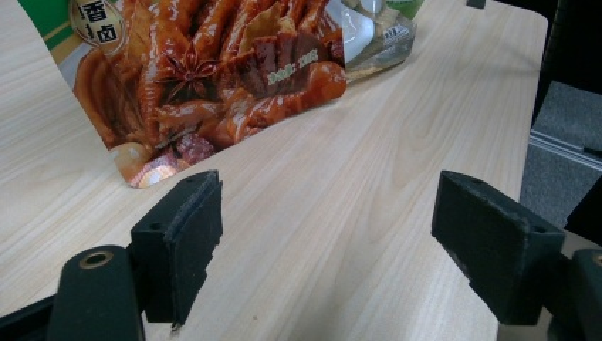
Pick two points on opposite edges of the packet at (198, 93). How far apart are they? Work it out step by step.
Real span ≈ 16.7 cm
Edge pixels: (75, 93), (341, 93)
Span in pixels = 341 - 75 = 266 px
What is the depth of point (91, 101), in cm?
15.5
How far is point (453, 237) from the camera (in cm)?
9.1
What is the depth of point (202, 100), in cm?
18.6
